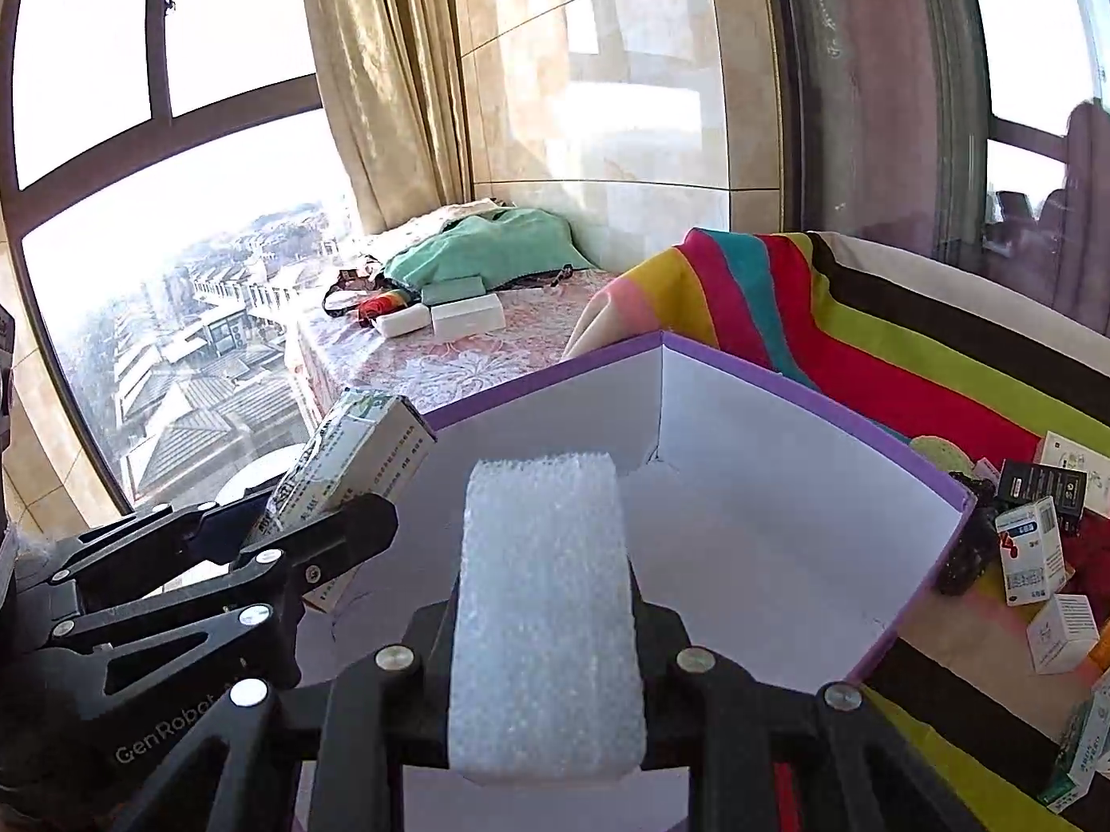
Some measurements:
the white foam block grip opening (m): 0.032
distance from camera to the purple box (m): 0.184
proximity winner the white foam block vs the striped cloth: white foam block
